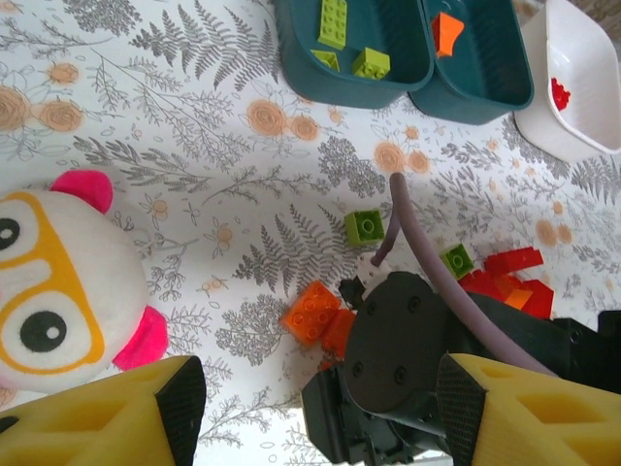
Checking: how far is the loose green brick located at (363,226) from my camera right now?
Answer: It's roughly 0.368 metres from the lens.
Which object lies further away from the lens, the spot at (86,313) or the spot at (40,37)?
Answer: The spot at (40,37), by depth.
Identify the one closer to the camera: the plush toy located at (49,292) or the spot at (277,58).
Answer: The plush toy located at (49,292) is nearer.
What is the distance between the camera and the spot at (493,136)?
Answer: The camera is 0.520 metres from the spot at (493,136).
quick q: the spot at (329,304) farther from cam than the spot at (489,298)?
Answer: yes
The spot at (584,74) — depth?
Answer: Close to 0.625 metres.
